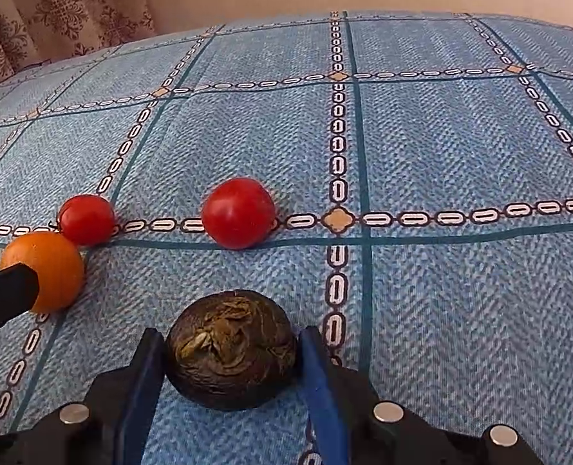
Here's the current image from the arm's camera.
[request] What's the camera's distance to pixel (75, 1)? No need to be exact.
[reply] It's 573 millimetres away.
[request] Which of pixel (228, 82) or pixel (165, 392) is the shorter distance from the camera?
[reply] Pixel (165, 392) is nearer the lens.
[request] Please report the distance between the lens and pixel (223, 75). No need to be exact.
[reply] Maybe 272 millimetres.
